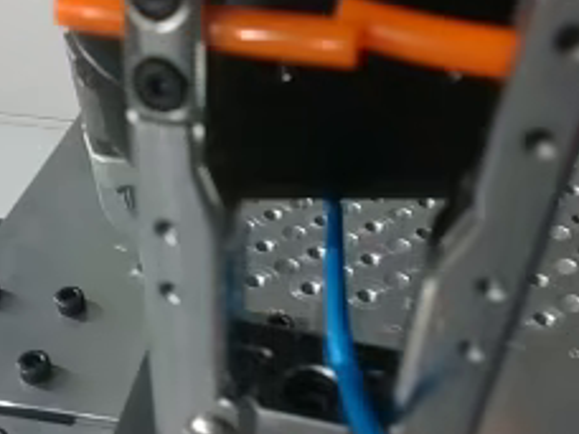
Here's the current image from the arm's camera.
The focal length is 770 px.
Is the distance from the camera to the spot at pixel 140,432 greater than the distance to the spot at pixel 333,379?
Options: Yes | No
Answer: Yes
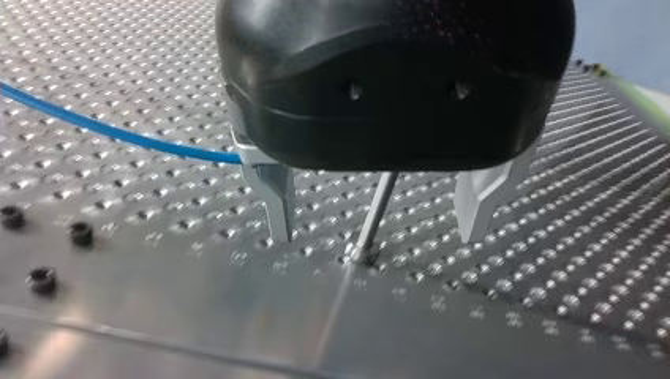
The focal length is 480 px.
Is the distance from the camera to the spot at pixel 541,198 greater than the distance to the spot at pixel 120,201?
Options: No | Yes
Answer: Yes
